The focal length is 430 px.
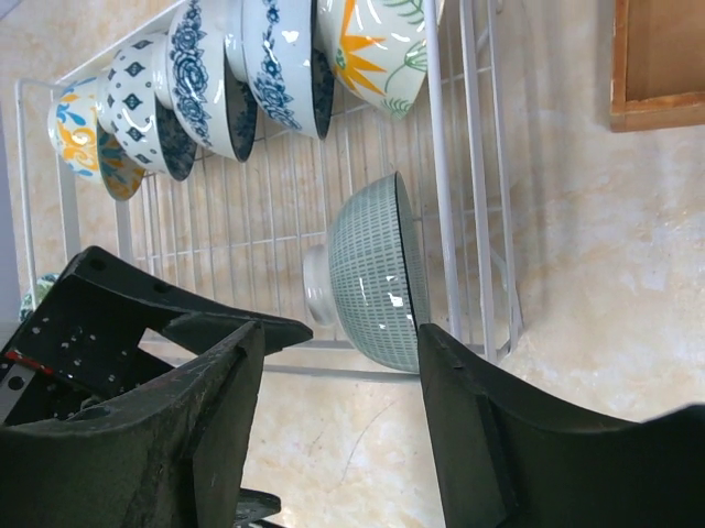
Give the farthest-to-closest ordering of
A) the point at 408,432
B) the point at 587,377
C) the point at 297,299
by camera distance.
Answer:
1. the point at 297,299
2. the point at 408,432
3. the point at 587,377

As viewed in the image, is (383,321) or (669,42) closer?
(383,321)

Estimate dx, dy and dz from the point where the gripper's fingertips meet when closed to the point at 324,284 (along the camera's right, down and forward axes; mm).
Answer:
(-11, -11, 79)

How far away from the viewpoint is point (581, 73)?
0.883 feet

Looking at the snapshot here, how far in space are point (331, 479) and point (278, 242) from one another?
0.744 ft

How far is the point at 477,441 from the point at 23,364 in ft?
0.668

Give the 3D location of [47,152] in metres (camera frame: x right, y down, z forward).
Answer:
(-0.463, -0.176, 0.649)

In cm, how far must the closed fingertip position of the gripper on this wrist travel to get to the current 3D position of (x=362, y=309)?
6.6

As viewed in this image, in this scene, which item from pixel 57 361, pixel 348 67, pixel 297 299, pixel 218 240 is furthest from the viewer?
pixel 218 240

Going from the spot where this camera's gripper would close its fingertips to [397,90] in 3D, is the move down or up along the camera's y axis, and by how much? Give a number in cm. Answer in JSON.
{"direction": "up", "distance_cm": 11.2}

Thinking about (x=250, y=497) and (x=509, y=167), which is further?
(x=509, y=167)

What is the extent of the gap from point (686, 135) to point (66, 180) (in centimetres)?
49.8

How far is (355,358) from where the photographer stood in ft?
1.231

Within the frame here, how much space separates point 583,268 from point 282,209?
0.258 metres

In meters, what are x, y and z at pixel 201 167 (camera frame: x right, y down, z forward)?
(-0.164, -0.108, 0.465)

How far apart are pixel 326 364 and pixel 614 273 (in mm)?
240

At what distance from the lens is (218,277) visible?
18.22 inches

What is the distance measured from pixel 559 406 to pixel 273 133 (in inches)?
14.91

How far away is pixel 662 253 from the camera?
0.253 meters

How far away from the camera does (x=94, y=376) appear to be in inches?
8.14

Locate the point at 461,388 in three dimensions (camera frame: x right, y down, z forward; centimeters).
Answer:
(2.4, 2.7, 9.5)

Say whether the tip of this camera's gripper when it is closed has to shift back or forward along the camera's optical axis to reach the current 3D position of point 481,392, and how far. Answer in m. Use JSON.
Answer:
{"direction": "back", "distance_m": 0.063}

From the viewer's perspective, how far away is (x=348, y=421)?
38.3 cm

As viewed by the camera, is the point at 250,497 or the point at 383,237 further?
the point at 383,237

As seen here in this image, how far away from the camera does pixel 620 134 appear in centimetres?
26.0

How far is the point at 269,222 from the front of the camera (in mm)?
418

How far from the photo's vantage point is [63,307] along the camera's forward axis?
207 mm
